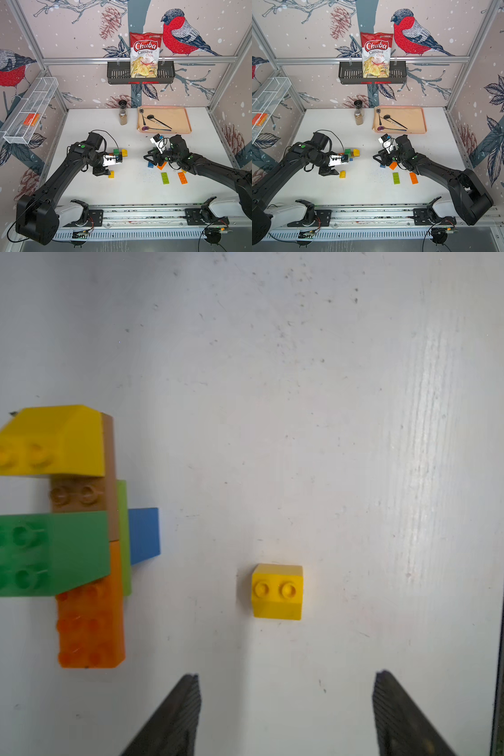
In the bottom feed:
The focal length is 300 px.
Estimate the sideways and vertical offset of the lego assembly at (63,531) from the gripper's line of sight. Roughly is fine. Left 9 centimeters; up 2 centimeters.
Is the small yellow brick at (277,592) within a radius of 5.2 centimeters around the gripper fingertips? No.
Distance the end effector must still advance to draw level with the lego assembly at (63,531)? Roughly is fine. Around 5 centimeters.
